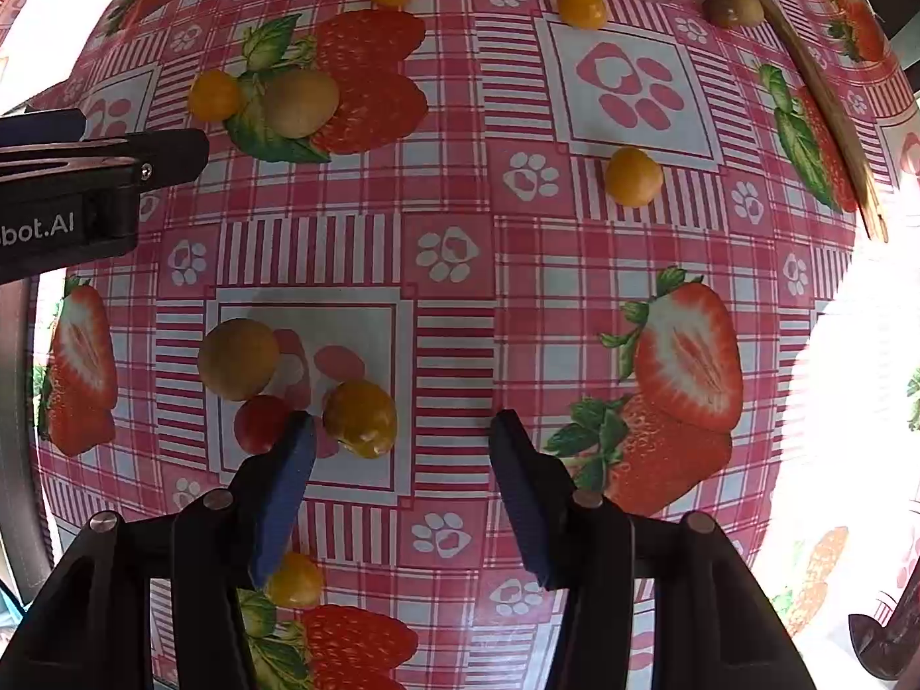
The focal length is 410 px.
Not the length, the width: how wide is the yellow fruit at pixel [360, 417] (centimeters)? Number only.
2.2
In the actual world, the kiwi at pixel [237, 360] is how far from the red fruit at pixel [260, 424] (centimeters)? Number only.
2.1
